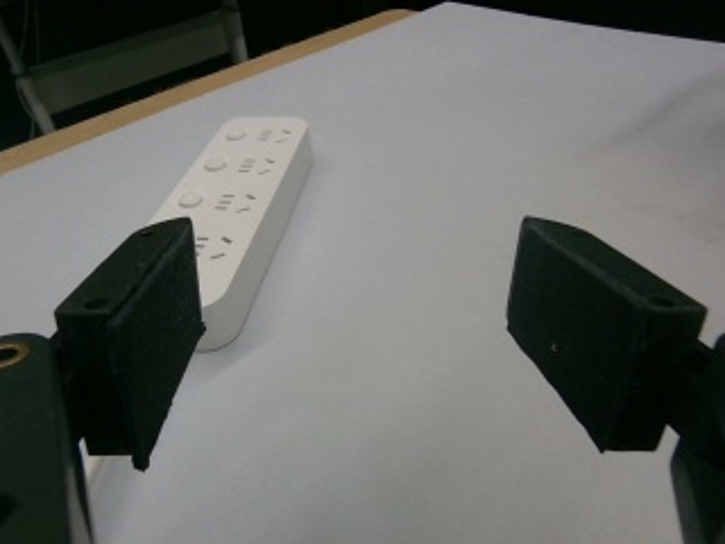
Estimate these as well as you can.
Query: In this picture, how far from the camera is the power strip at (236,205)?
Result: 29.3 centimetres.
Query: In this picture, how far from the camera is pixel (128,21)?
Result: 170.5 centimetres.
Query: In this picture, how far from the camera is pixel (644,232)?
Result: 30.7 centimetres.
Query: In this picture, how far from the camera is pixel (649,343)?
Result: 7.9 centimetres.
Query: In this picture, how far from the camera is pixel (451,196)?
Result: 34.6 centimetres.
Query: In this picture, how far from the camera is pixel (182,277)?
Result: 9.6 centimetres.
